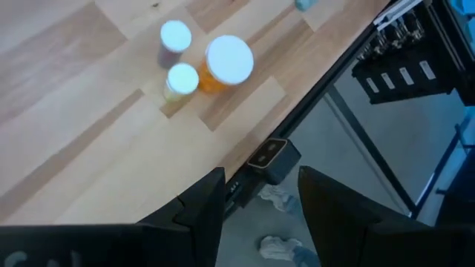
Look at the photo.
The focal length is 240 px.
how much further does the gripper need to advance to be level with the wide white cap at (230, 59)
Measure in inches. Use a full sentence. The forward distance from the fingertips along the gripper's axis to the wide white cap at (230, 59) is 5.3 in.
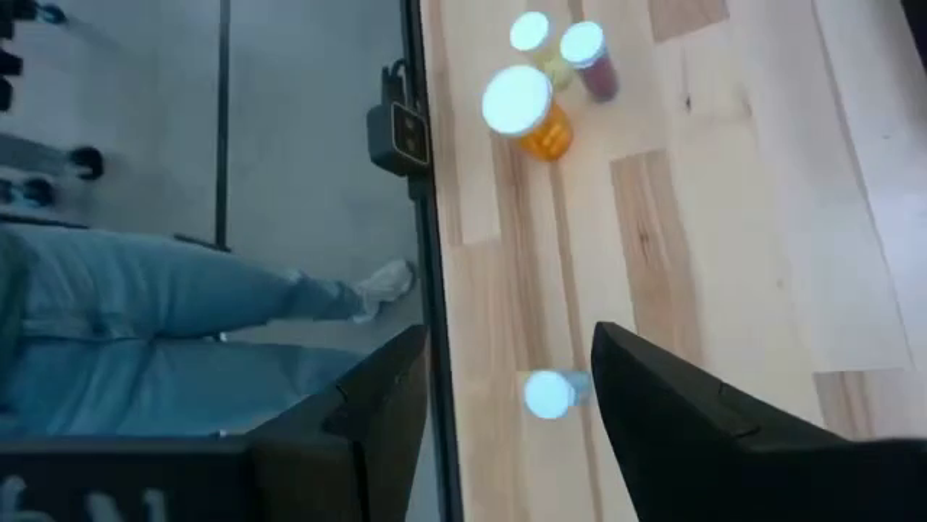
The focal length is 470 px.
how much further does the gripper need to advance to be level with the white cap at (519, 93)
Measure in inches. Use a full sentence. The forward distance from the fingertips along the gripper's axis to the white cap at (519, 93) is 8.5 in.
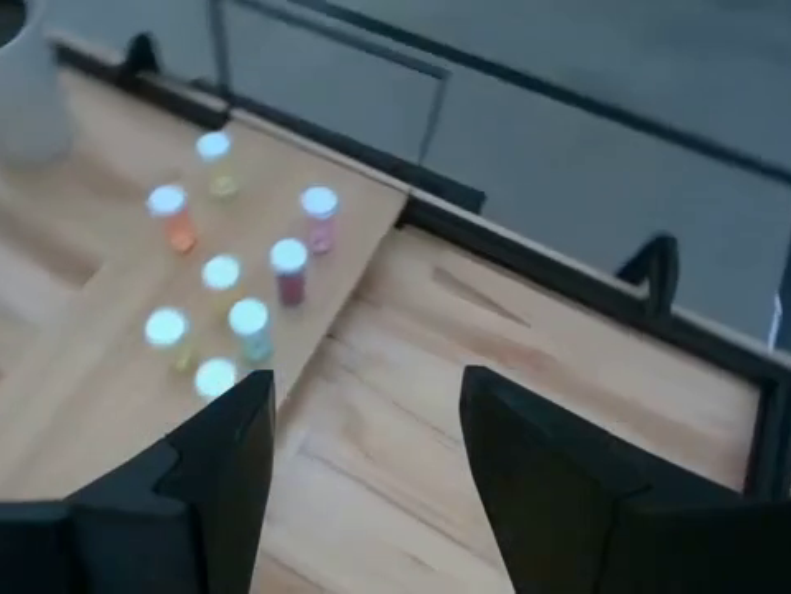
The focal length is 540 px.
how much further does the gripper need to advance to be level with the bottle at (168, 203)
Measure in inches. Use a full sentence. The forward distance from the fingertips along the gripper's axis to the bottle at (168, 203) is 12.4 in.
